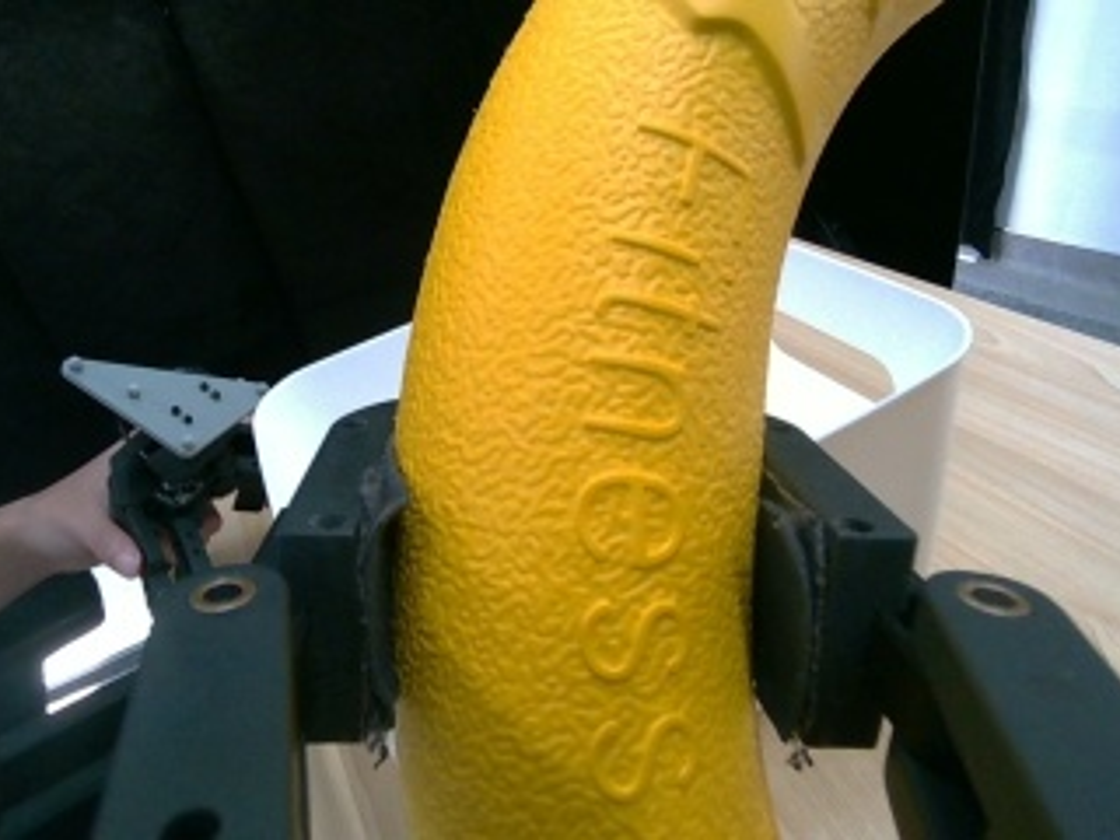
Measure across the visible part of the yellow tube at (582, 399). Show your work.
Actual size ≈ 3.9 cm
Edges: (410, 366), (760, 434)
Size in the image = √((760 - 410)² + (434 - 366)²) = 357 px
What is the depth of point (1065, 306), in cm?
158.9
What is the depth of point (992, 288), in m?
1.686
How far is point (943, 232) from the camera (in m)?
1.408
